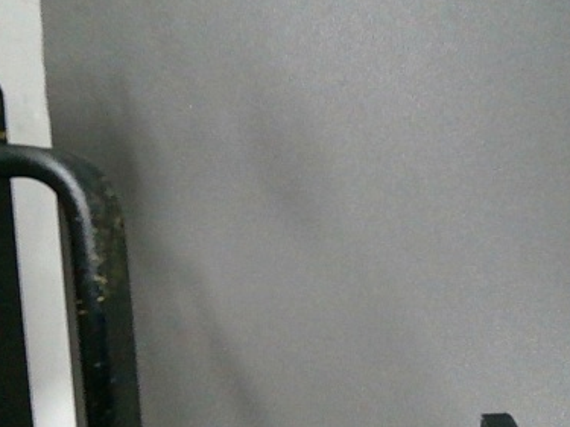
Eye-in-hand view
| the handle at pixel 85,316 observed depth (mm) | 121 |
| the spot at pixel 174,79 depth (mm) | 279 |
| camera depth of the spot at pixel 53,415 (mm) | 157 |
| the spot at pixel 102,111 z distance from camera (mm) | 285 |
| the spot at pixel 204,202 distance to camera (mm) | 281 |
